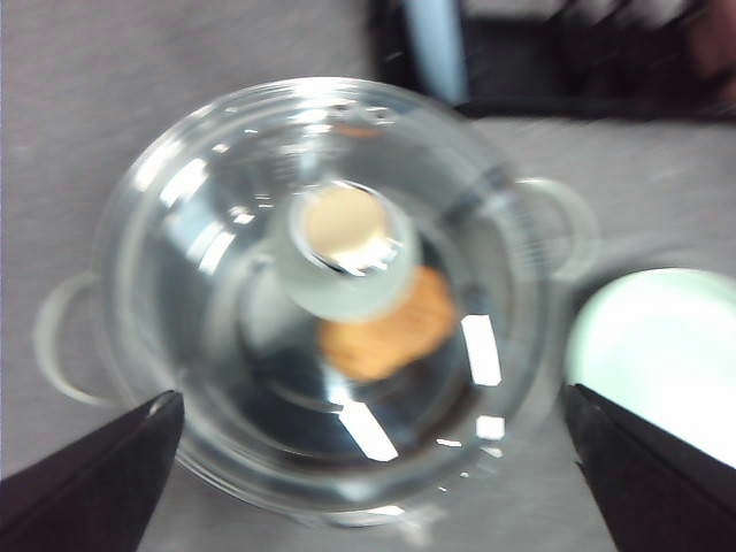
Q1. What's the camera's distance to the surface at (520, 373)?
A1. 28.5 cm

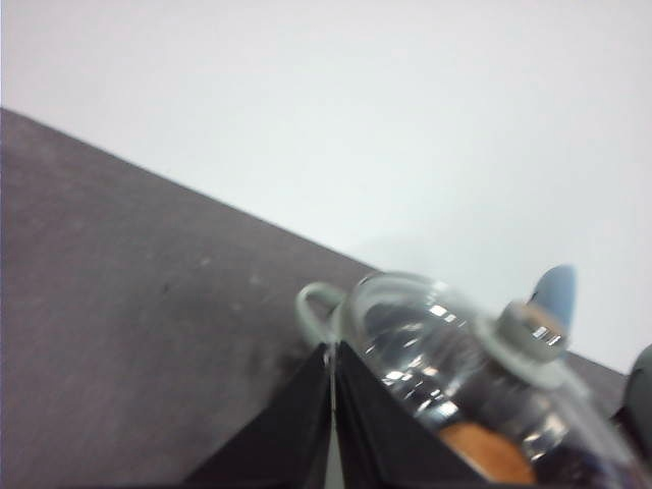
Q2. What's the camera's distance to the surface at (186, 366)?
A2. 40.3 cm

